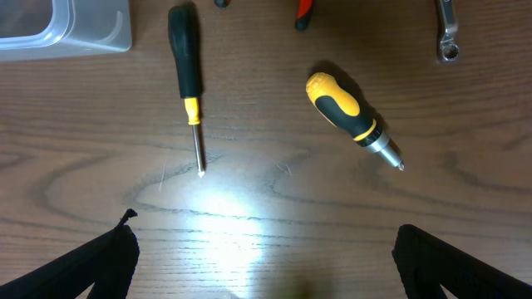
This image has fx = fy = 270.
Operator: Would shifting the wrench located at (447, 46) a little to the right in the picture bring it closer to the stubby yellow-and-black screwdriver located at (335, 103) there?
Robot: No.
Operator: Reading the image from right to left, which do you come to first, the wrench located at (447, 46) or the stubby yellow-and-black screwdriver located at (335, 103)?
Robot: The wrench.
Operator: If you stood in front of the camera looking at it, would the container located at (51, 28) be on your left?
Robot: No.
